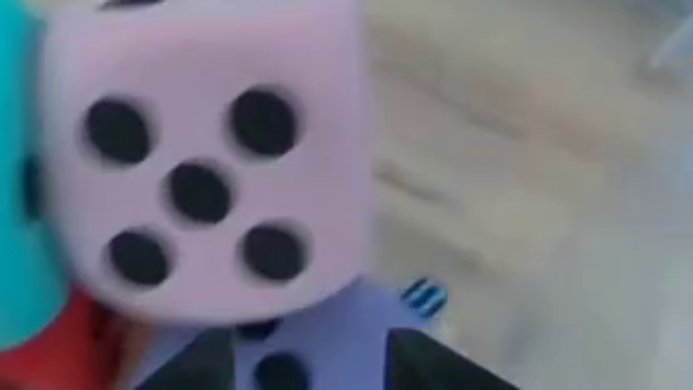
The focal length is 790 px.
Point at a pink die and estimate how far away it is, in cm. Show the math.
Position in the image: (205, 109)
Opposite edges: (47, 166), (370, 132)
Span in the image = √((370 − 47)² + (166 − 132)²) = 325 px
Actual span ≈ 7.6 cm
Depth = focal length × actual span ÷ span in the image = 790 × 7.6 ÷ 325 = 18.5 cm
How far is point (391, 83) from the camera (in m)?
0.357
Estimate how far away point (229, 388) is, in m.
0.091
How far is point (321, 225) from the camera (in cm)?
18.5
